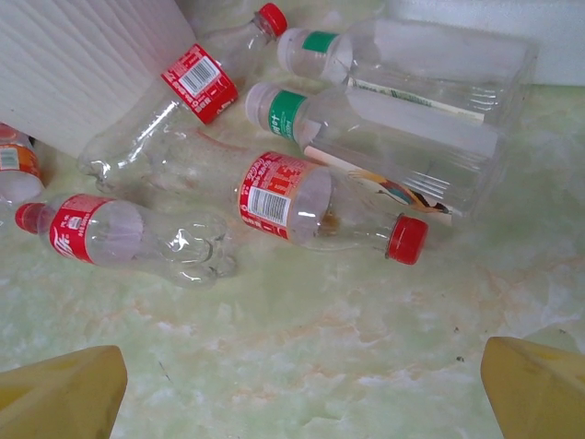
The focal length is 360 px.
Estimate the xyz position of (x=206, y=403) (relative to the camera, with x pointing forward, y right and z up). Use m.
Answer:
(0.274, -0.066, -0.141)

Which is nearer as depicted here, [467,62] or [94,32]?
[467,62]

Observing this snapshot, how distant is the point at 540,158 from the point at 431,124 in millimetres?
90

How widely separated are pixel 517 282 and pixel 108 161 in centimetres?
34.7

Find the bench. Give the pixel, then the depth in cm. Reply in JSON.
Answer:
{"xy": [302, 320], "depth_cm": 27.2}

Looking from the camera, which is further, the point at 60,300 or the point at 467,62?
the point at 60,300

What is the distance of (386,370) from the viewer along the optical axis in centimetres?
24.1

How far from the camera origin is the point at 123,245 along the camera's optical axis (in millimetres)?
299

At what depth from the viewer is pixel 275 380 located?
26.3cm

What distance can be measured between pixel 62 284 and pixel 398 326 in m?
0.332

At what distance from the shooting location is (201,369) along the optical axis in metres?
0.285

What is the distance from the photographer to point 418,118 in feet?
0.791

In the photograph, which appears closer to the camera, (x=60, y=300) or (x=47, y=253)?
(x=60, y=300)

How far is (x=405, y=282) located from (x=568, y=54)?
0.621ft

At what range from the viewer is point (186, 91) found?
325mm

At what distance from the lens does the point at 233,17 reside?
0.426 meters

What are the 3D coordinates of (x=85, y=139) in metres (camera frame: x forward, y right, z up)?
(0.370, -0.215, 0.083)

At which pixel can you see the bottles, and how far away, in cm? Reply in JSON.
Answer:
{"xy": [284, 205], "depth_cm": 24.3}

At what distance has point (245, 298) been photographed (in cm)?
29.4
